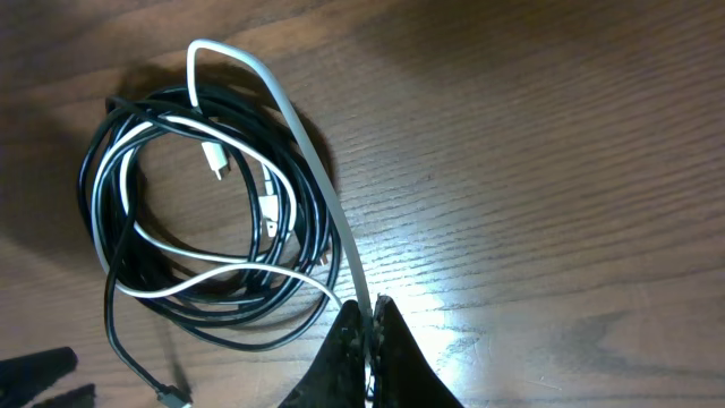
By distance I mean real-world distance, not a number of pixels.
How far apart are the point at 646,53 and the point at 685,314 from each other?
138 millimetres

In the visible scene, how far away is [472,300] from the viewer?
211mm

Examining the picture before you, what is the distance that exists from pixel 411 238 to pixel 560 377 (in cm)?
12.2

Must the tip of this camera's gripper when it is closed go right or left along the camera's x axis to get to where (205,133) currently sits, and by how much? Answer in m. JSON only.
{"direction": "left", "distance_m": 0.080}

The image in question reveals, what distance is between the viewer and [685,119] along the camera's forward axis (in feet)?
0.560

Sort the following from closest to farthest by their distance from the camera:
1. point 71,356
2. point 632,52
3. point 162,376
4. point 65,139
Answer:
point 632,52 → point 71,356 → point 65,139 → point 162,376

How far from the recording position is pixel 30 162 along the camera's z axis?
233 mm

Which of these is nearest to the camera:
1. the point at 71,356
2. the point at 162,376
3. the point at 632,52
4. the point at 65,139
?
the point at 632,52

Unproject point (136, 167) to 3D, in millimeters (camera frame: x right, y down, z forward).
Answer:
(-135, -21, 221)

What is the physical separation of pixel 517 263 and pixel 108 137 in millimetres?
248

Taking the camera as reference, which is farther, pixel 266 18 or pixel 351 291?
pixel 351 291

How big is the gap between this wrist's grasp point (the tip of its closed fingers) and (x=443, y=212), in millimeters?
119

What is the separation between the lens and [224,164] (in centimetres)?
20.8

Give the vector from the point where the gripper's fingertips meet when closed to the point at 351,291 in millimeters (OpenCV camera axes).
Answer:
(-4, 19, 126)

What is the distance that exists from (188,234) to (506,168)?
0.625 feet

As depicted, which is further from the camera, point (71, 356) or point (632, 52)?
point (71, 356)

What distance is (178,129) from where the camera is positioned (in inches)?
7.49

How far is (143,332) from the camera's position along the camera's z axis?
0.255 m

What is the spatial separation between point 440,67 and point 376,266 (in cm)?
11.4

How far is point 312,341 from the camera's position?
23.5 centimetres

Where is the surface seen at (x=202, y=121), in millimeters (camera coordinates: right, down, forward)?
(-80, -41, 187)

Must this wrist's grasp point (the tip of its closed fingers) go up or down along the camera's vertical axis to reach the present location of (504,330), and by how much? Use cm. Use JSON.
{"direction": "down", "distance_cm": 4.0}

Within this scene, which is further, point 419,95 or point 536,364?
point 536,364

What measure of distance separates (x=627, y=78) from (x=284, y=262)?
200mm

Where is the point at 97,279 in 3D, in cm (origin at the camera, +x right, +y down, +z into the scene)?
(-17.9, 5.3, 24.9)

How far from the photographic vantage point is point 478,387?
0.225 meters

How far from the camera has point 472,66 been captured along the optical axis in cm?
17.9
